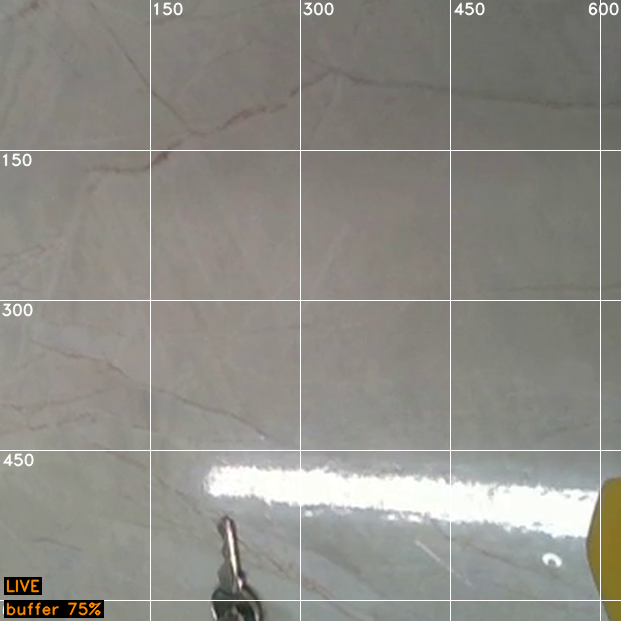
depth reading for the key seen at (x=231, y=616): 0.182 meters.
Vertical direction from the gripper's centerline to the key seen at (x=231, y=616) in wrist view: Down.
